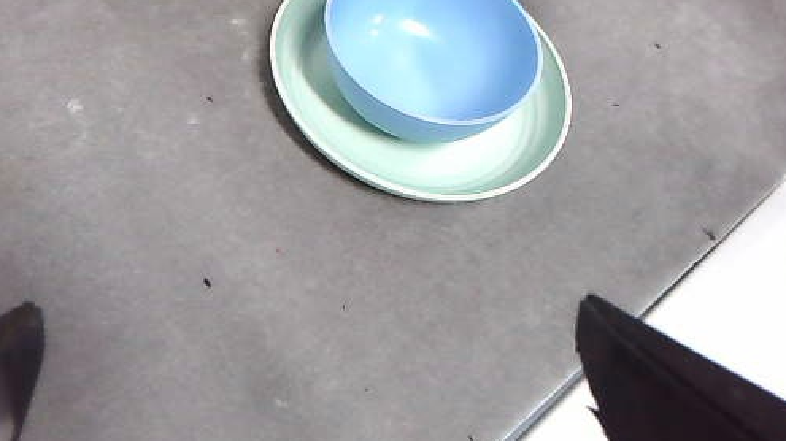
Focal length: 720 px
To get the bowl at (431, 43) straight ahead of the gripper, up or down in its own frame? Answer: down
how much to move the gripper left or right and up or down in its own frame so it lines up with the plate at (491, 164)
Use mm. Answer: right 111 mm, down 99 mm
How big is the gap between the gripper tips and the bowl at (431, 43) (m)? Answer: 0.395 m
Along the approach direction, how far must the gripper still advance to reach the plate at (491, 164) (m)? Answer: 0.318 m
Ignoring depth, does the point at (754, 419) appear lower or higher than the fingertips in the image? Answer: lower
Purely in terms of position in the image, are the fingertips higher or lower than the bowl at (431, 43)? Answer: lower
